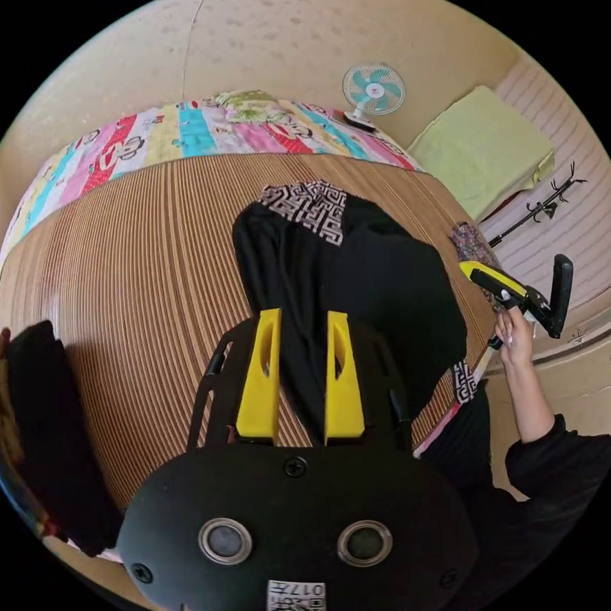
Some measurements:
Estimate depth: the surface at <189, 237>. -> roughly 33.7 cm
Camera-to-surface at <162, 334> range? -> roughly 25.7 cm
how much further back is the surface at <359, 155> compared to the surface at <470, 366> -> roughly 30.5 cm
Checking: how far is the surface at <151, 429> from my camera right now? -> roughly 19.5 cm
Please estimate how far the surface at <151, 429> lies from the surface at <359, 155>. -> roughly 114.5 cm
